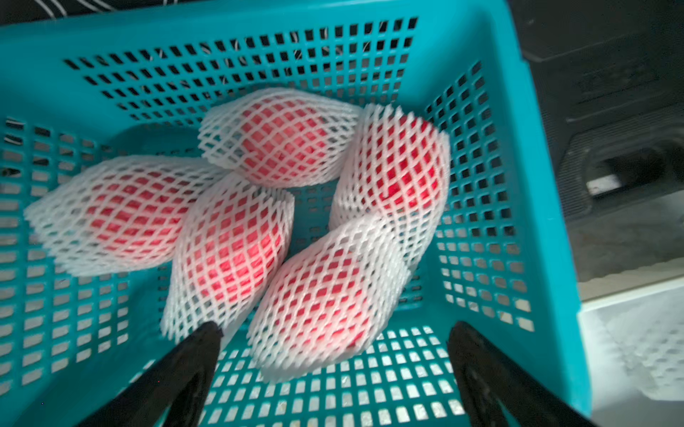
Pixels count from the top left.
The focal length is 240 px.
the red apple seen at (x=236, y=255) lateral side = left
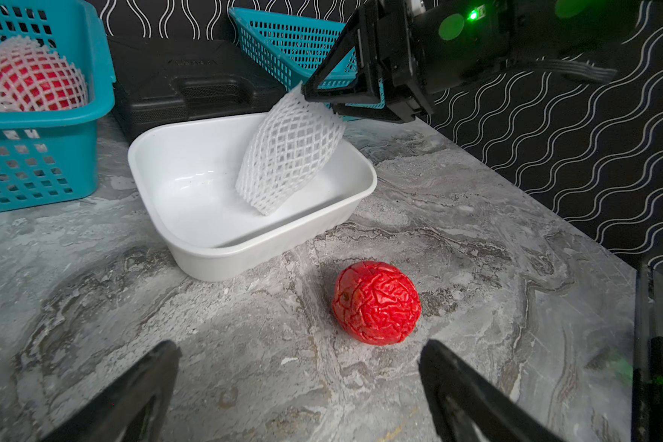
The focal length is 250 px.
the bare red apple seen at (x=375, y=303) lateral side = right
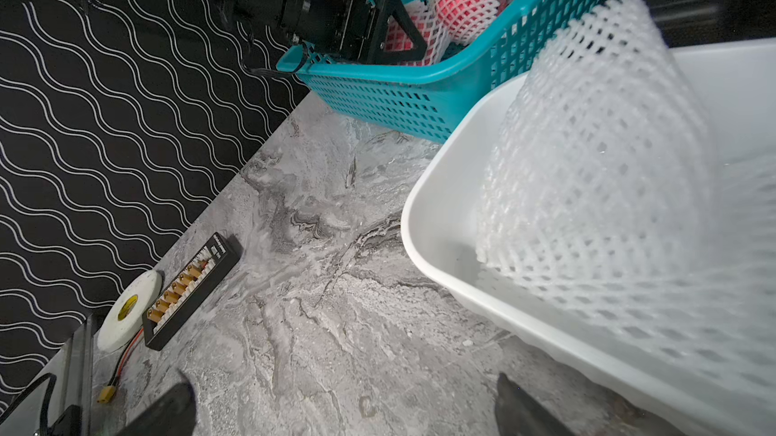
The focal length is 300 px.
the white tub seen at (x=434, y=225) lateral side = right
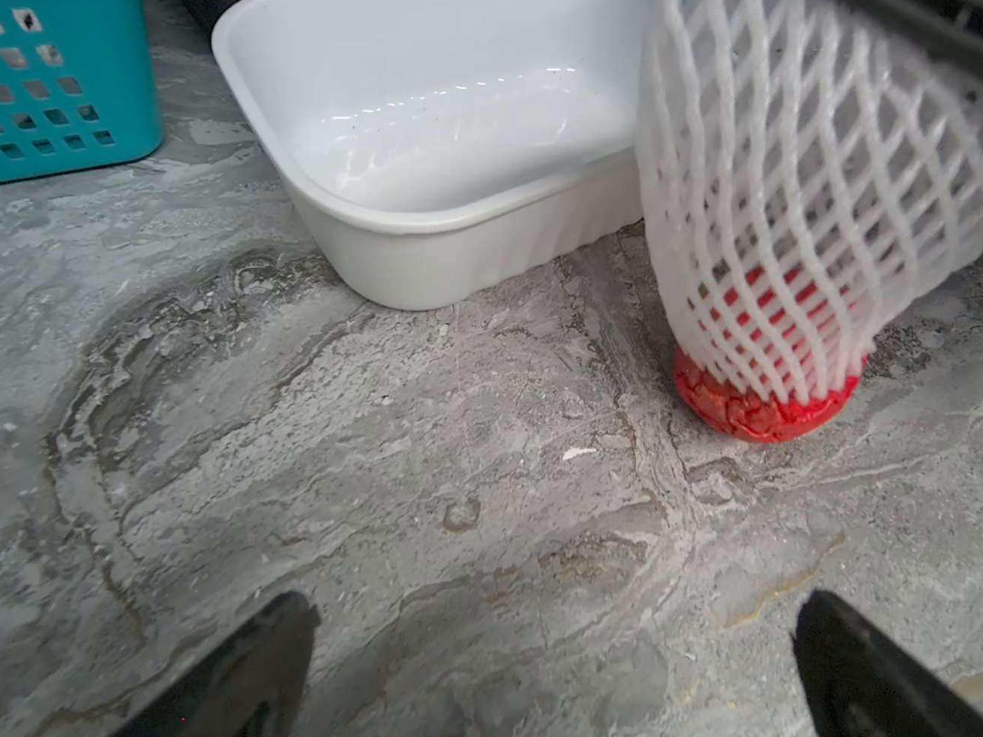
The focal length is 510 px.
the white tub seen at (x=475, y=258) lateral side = left
